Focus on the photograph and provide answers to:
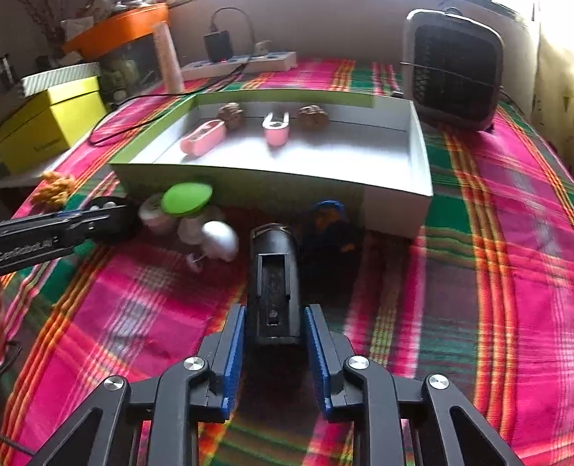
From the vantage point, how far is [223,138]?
0.250 meters

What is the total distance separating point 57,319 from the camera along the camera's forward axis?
133 mm

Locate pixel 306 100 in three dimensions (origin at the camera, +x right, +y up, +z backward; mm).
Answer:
(21, 134, -248)

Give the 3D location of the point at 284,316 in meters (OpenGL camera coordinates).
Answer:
(-0.001, -0.034, -0.108)

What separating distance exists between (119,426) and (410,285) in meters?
0.143

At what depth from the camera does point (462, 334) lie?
111 millimetres

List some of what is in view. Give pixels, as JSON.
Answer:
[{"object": "plaid cloth", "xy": [536, 301]}]

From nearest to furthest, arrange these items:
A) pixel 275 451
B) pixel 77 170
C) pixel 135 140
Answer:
1. pixel 275 451
2. pixel 135 140
3. pixel 77 170

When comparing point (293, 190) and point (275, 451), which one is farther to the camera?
point (293, 190)

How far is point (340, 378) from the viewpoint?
2.83 inches

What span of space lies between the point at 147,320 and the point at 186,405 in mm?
92

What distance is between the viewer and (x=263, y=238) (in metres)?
0.135

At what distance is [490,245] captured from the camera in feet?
0.471

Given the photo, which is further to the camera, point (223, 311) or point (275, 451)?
point (223, 311)

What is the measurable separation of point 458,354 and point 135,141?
289mm

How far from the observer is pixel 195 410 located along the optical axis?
0.198ft

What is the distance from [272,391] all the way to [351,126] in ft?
0.777

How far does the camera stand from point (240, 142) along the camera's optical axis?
0.244m
